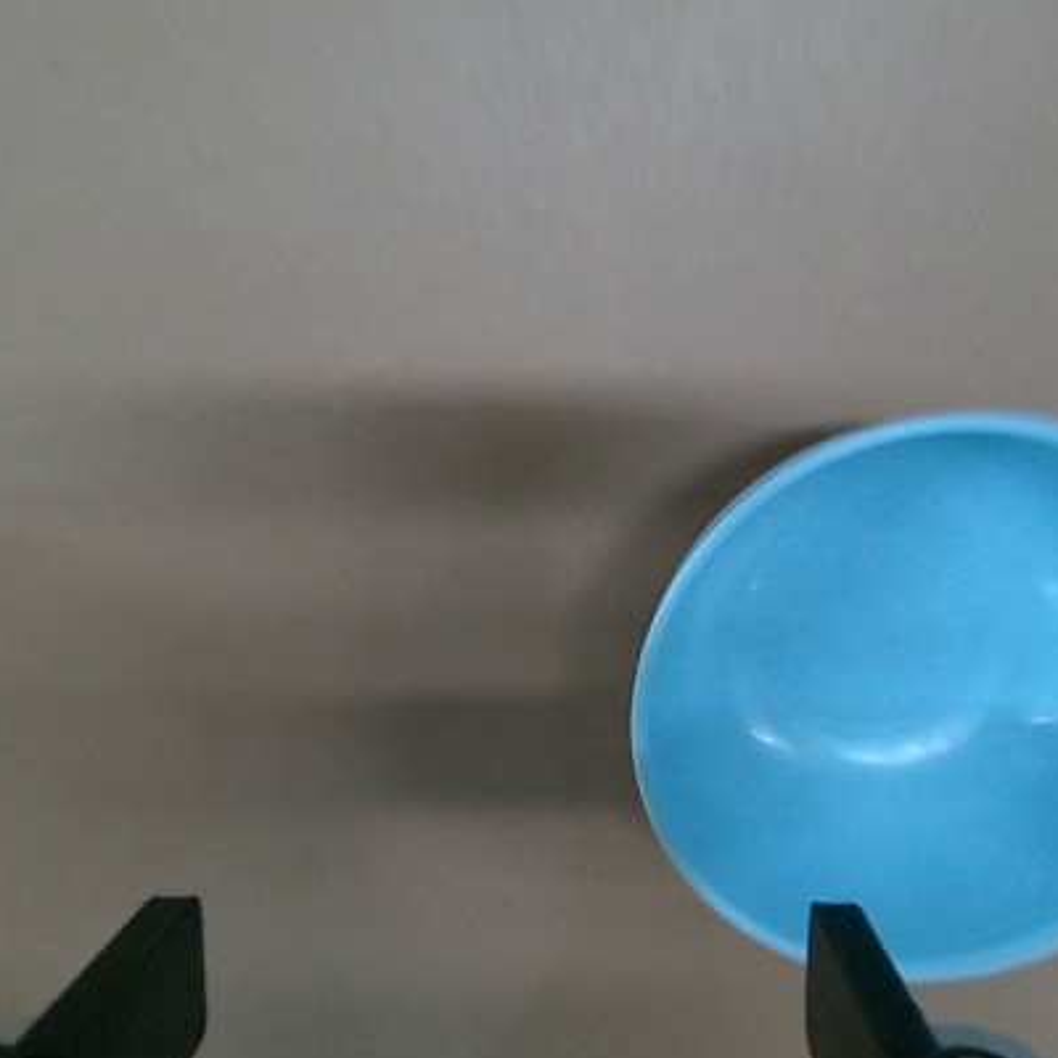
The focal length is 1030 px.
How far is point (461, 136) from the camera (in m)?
0.23
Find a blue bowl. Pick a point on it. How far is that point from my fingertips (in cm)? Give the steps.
Where the fingertips would meet: pixel (510, 925), depth ≈ 16.4 cm
Blue bowl: pixel (950, 670), depth ≈ 26.2 cm
Forward = object depth - fingertip depth = 26.2 - 16.4 = 9.8 cm
Right of the fingertips ≈ 10.7 cm
Down from the fingertips ≈ -2.8 cm
Straight-line distance = √(forward² + right² + down²) = √(9.8² + 10.7² + (-2.8)²) = 14.8 cm
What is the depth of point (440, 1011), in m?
0.31
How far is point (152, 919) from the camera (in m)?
0.14
